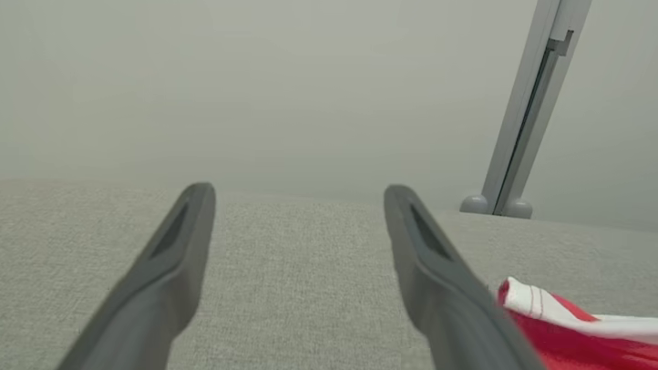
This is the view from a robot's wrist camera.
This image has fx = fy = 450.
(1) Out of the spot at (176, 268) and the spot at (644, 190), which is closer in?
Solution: spot at (176, 268)
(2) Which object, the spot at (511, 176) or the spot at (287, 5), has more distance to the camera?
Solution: spot at (511, 176)
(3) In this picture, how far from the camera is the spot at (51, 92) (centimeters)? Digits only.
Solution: 66
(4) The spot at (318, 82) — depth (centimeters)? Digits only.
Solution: 65
